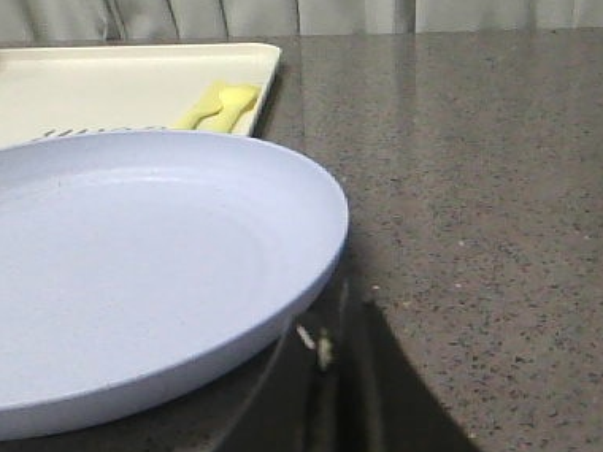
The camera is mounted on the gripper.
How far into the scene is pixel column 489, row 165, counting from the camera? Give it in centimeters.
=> I'd estimate 43.5cm.
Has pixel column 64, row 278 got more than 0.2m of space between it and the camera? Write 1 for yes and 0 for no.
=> 1
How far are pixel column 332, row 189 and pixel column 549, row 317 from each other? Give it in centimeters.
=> About 10.5cm apart.
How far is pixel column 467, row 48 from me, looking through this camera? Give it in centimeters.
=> Pixel column 467, row 48 sits about 66.9cm away.
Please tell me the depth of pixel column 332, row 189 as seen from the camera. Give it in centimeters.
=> Looks like 34.4cm.
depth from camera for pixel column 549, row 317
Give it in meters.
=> Pixel column 549, row 317 sits about 0.300m away.
